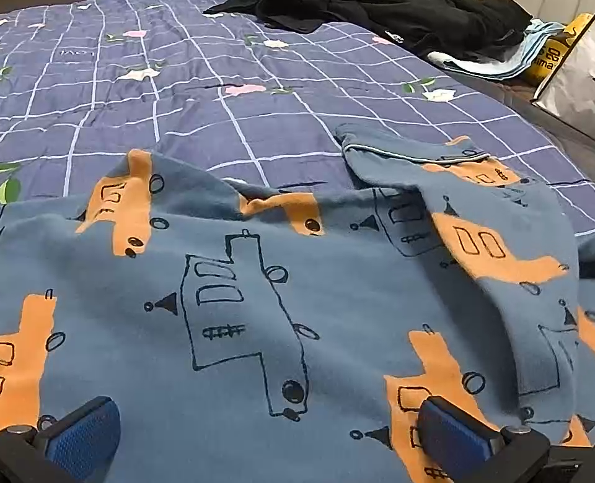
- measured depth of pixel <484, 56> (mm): 1006
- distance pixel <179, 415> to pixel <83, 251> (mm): 103
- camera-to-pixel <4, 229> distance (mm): 215
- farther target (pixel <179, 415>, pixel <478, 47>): pixel <478, 47>
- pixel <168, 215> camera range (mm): 231
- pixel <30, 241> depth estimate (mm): 212
